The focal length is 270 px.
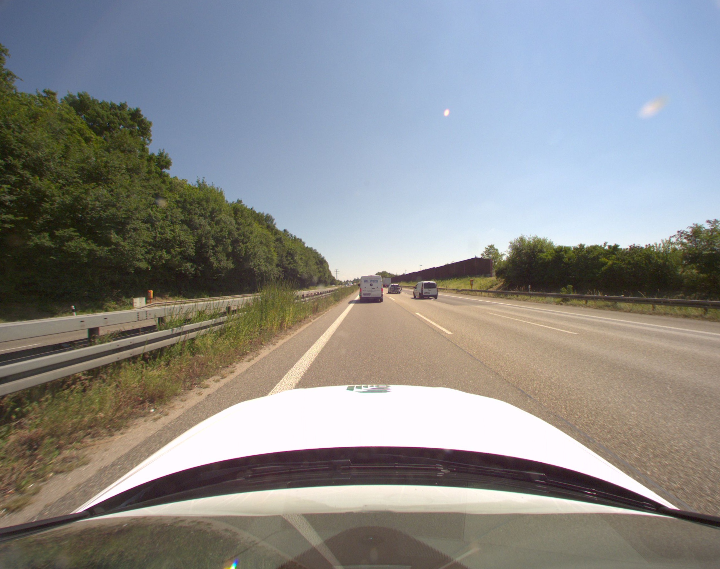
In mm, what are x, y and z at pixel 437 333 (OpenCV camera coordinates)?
(2220, 1529, 8289)

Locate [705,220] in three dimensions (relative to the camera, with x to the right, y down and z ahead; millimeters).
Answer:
(17685, -3187, 13975)

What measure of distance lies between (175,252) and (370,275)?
25984mm

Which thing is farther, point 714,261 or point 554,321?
point 714,261

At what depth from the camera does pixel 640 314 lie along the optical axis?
12.6 meters

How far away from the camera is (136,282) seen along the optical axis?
30.5 m

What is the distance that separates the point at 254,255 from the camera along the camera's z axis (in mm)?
53309

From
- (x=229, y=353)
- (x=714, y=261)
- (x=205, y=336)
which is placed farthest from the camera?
(x=714, y=261)

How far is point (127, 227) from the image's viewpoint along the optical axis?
25.2 metres

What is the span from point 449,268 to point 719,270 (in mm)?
56261

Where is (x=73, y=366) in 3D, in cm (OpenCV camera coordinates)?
(-383, 108, 354)

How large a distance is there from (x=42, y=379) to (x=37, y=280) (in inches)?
1115

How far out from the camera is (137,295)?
99.7 feet

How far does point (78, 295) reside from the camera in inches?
956

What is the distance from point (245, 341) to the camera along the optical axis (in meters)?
6.59

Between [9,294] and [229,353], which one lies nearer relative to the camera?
[229,353]

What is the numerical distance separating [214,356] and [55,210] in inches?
1020

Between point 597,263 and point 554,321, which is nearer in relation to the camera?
point 554,321

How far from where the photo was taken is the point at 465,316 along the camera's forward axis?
40.5ft

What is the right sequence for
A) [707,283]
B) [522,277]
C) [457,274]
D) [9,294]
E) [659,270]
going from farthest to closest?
[457,274] > [522,277] > [9,294] > [659,270] > [707,283]

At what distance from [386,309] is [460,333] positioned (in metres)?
8.16

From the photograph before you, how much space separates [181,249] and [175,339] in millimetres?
35754

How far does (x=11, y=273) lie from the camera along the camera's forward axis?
20.4 metres
